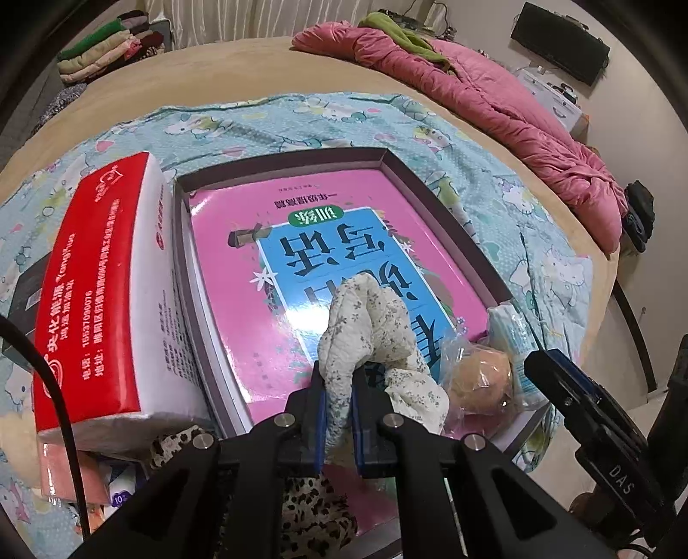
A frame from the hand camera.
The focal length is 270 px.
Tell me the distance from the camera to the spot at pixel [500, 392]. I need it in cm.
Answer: 13
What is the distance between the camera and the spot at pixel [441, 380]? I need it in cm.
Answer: 15
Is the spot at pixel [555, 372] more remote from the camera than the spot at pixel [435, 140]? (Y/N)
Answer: N.
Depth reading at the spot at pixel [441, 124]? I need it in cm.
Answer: 39
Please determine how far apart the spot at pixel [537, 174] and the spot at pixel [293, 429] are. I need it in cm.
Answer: 70
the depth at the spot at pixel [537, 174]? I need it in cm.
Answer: 45
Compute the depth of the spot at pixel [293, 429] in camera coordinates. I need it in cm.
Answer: 7
